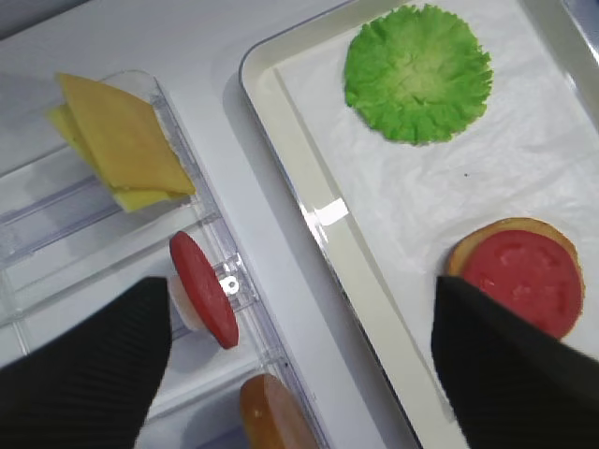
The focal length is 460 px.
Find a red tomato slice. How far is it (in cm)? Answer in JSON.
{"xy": [522, 268], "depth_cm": 32.7}
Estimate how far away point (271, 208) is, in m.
0.36
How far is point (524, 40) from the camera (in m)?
0.37
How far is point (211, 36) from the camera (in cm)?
38.2
